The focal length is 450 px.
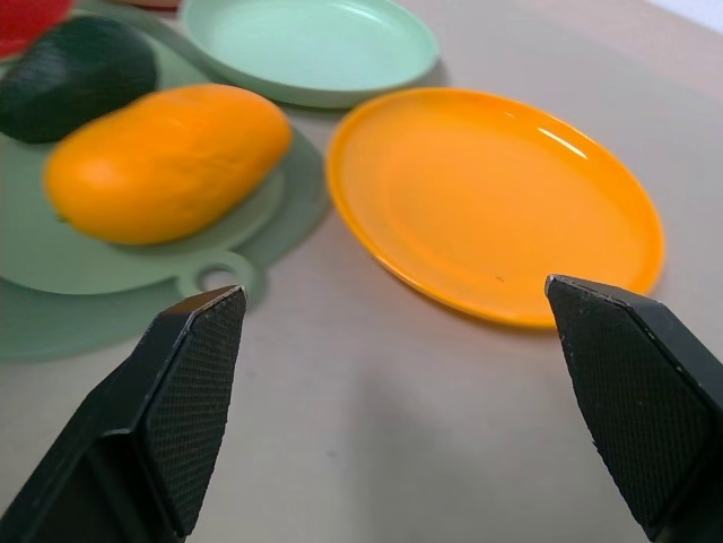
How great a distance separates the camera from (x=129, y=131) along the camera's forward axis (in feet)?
0.590

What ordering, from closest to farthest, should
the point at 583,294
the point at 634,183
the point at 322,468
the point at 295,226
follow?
the point at 583,294 < the point at 322,468 < the point at 295,226 < the point at 634,183

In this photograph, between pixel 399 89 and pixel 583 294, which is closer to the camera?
pixel 583 294

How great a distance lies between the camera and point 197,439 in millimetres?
71

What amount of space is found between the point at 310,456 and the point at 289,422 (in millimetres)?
15

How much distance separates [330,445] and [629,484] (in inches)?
4.39

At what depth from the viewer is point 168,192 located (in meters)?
0.179

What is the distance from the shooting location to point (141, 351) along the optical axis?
0.067 metres

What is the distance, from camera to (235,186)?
201 millimetres

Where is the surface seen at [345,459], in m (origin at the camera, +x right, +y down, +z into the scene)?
(-0.004, 0.069, 0.162)

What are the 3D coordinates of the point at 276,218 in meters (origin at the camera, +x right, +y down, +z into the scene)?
(-0.041, -0.027, 0.232)

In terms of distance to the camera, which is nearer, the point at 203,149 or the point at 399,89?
the point at 203,149

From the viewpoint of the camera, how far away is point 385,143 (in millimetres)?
283

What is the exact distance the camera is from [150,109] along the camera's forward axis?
190mm

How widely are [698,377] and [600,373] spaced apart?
0.020m

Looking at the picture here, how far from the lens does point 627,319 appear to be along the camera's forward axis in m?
0.073

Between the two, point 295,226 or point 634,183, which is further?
point 634,183

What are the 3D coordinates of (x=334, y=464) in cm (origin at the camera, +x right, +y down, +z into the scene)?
(-0.7, 7.0, 16.1)

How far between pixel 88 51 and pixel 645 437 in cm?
27.8

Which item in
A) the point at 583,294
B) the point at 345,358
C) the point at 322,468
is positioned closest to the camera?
the point at 583,294

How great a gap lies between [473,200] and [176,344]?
22.5cm

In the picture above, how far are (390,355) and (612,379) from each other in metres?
0.121

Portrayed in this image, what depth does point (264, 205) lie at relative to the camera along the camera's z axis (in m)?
0.236
